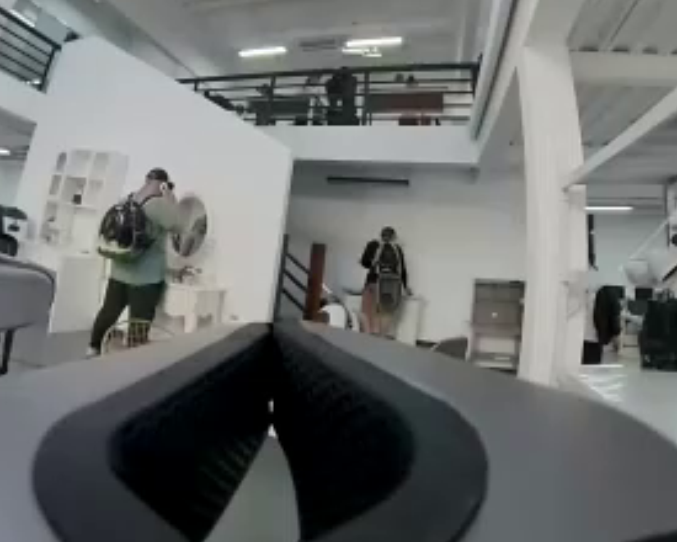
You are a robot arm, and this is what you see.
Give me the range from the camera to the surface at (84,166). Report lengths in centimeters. 325.2 centimeters from the camera.
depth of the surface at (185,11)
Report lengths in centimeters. Around 564.8 centimeters.
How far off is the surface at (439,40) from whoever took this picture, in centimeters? Its depth is about 619.1 centimeters.
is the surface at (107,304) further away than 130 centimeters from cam Yes
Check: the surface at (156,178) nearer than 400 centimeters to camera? Yes
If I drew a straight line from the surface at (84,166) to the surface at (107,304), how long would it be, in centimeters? Roughly 169.5 centimeters.
